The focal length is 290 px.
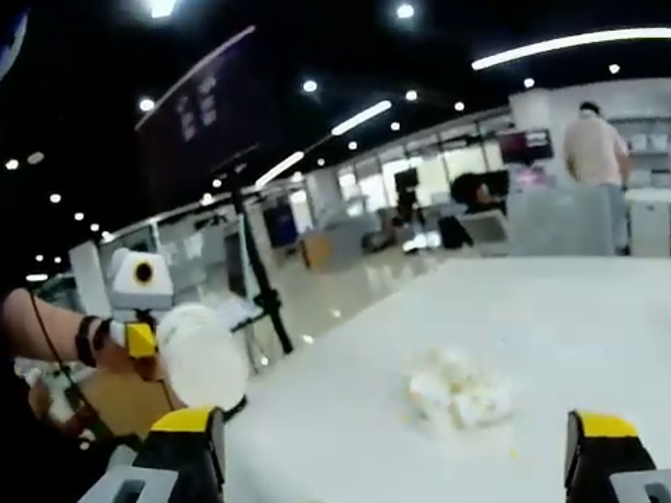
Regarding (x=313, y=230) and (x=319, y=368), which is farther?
(x=313, y=230)

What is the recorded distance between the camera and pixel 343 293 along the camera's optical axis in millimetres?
4192

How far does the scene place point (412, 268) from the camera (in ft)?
14.411

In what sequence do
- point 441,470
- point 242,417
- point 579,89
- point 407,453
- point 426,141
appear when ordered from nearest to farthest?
1. point 441,470
2. point 407,453
3. point 242,417
4. point 579,89
5. point 426,141

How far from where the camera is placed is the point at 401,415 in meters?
0.416

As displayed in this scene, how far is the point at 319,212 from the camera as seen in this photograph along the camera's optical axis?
5.553 m

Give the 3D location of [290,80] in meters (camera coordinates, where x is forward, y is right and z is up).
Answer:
(3.393, -0.685, 2.236)

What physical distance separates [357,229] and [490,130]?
3.173 metres

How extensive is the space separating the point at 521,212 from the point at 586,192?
292 millimetres

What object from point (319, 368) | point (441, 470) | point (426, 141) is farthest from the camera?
point (426, 141)

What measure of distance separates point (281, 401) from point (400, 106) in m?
5.729

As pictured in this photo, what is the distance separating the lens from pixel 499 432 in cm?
30.2

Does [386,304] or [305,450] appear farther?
[386,304]

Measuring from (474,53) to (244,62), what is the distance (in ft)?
12.859

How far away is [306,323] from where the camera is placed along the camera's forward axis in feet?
11.401

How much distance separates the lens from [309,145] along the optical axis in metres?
5.492

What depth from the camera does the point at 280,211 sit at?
558.8 cm

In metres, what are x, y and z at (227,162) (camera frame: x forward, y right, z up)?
(0.685, -0.275, 0.224)

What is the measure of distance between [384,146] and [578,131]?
399.3cm

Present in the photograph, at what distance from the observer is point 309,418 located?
18.81 inches

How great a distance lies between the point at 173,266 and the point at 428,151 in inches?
212.70

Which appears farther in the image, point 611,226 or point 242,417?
point 611,226

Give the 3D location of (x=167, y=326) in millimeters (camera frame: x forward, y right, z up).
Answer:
(187, -125, -50)
